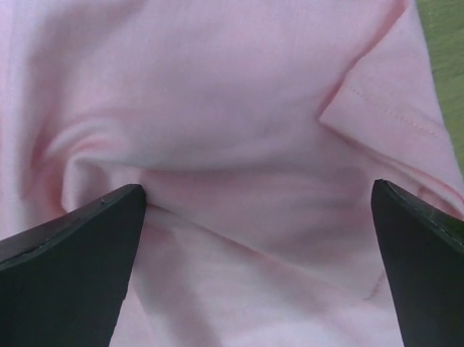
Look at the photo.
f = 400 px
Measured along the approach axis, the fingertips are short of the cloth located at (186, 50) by 3.4 centimeters.
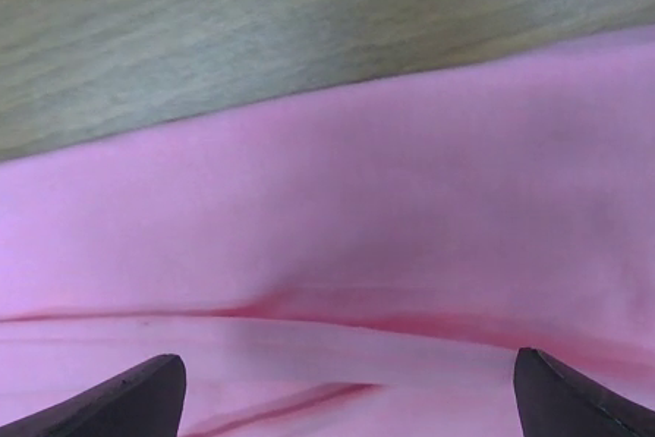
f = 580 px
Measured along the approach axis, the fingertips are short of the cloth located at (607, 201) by 3.7 centimeters.
